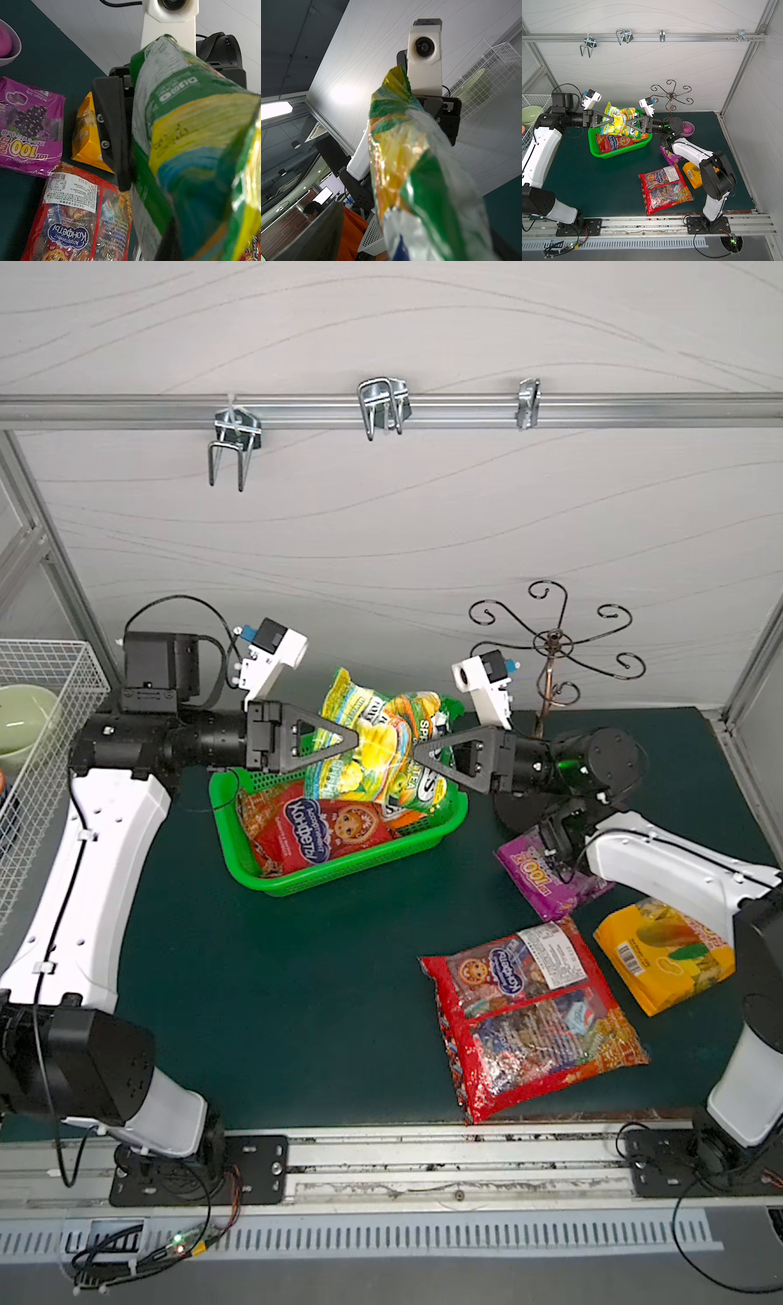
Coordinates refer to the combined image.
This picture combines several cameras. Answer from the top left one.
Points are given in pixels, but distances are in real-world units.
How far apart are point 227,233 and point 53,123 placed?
512 mm

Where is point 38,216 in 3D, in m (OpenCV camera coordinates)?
(-0.144, 0.130, 0.482)

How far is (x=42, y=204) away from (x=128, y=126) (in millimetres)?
366

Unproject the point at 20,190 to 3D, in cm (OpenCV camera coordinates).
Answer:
(-18.2, 9.4, 51.3)

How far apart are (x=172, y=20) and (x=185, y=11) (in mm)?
11

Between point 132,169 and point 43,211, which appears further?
point 43,211

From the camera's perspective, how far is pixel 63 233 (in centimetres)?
47.5

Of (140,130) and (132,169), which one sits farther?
(132,169)

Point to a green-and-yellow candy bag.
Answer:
[209,148]

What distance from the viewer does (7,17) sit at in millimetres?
680

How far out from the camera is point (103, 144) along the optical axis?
189 mm

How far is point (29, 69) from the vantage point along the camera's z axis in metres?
0.65

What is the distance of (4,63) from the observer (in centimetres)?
55.3

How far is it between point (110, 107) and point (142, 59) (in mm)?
49

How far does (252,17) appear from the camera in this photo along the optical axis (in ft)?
2.08

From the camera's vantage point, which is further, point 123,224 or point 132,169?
point 123,224

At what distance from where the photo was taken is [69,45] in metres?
0.79

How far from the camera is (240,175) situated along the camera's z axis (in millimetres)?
63
